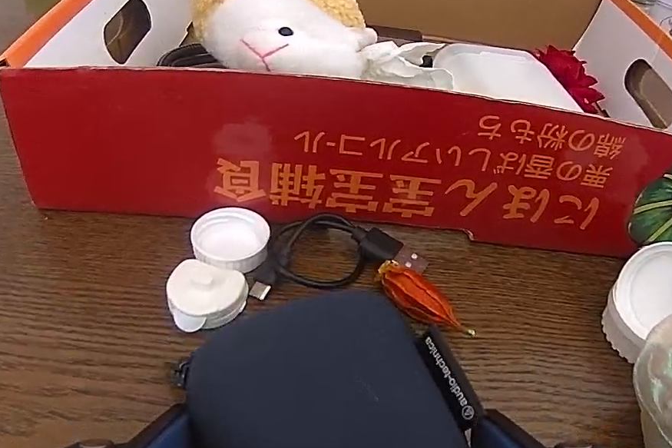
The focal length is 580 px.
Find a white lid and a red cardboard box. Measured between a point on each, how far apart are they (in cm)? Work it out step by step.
White lid: at (229, 237), depth ~ 21.4 cm
Red cardboard box: at (110, 130), depth ~ 19.8 cm
Offset across the image ~ 5.9 cm
Depth offset = 21.4 - 19.8 = 1.6 cm
Distance = sqrt(offset across the image**2 + depth offset**2) = sqrt(5.9**2 + 1.6**2) = 6.1 cm
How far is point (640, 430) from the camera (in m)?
0.18
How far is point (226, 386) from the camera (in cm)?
14.0
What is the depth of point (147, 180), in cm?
21.6
